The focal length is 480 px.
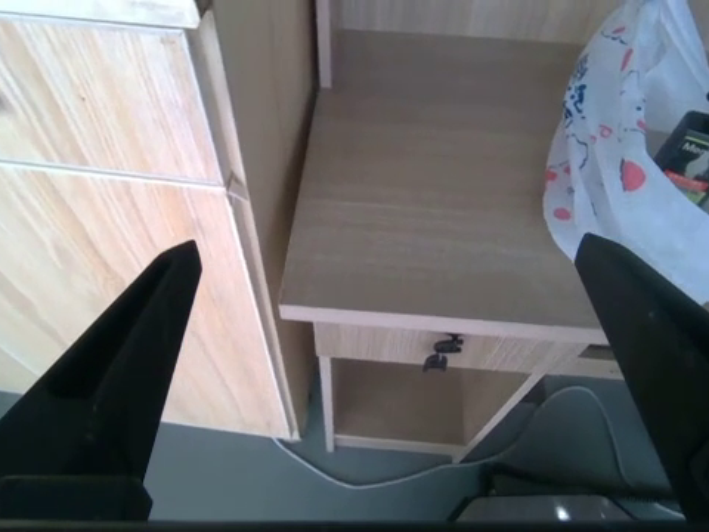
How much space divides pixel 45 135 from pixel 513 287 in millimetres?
415

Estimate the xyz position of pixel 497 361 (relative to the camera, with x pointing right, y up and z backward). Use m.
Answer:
(0.159, -0.108, -0.559)

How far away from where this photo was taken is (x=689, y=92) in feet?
1.868

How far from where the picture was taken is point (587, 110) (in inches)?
19.81

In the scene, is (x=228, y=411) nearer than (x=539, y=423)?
Yes

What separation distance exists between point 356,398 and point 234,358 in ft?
1.319

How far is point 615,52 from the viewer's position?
20.03 inches

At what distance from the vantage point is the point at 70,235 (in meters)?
0.469

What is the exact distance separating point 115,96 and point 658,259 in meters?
0.448

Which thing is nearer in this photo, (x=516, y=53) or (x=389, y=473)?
(x=516, y=53)

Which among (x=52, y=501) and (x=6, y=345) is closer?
(x=52, y=501)

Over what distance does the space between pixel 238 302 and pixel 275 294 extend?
0.045 m

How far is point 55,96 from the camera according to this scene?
33.1 cm

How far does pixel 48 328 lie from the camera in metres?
0.667

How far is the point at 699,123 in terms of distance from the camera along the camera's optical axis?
0.473m

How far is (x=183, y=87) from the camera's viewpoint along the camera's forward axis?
0.313 metres

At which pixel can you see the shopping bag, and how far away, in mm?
(622,176), 441 mm

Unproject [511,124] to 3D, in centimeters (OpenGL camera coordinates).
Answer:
(19.2, 17.2, -61.4)
